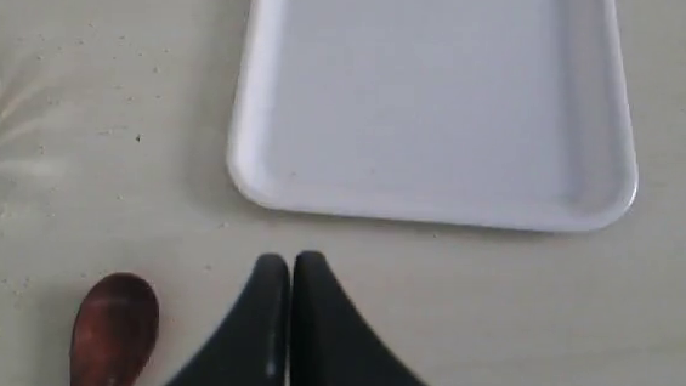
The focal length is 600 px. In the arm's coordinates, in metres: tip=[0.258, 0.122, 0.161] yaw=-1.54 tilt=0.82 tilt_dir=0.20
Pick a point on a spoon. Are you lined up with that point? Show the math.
Spoon: at (109, 339)
Spot straight below the gripper: (350, 368)
Offset right in the image: about -0.106 m
Offset up in the image: about 0.010 m
Image right, in the arm's axes = (cos(yaw), sin(yaw)) = (cos(-1.54), sin(-1.54)) = (0.031, -1.000)
Image up, in the arm's axes = (-sin(yaw), cos(yaw)) = (1.000, 0.031)
Move = offset right * image right + offset up * image up = -0.106 * (0.031, -1.000) + 0.010 * (1.000, 0.031) = (0.007, 0.106) m
New position = tip + move = (0.258, 0.122) + (0.007, 0.106) = (0.265, 0.228) m
Length of the move = sqrt(0.007^2 + 0.106^2) = 0.106 m
Lined up (within 0.02 m)? 0.106 >= 0.02, so no
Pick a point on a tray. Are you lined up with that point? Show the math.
Tray: at (443, 41)
Spot straight below the gripper: (350, 368)
Offset right in the image: about 0.060 m
Offset up in the image: about 0.178 m
Image right, in the arm's axes = (cos(yaw), sin(yaw)) = (cos(-1.54), sin(-1.54)) = (0.031, -1.000)
Image up, in the arm's axes = (-sin(yaw), cos(yaw)) = (1.000, 0.031)
Move = offset right * image right + offset up * image up = 0.060 * (0.031, -1.000) + 0.178 * (1.000, 0.031) = (0.180, -0.054) m
New position = tip + move = (0.258, 0.122) + (0.180, -0.054) = (0.438, 0.068) m
Length of the move = sqrt(0.180^2 + (-0.054)^2) = 0.188 m
Lined up (within 0.02 m)? 0.188 >= 0.02, so no
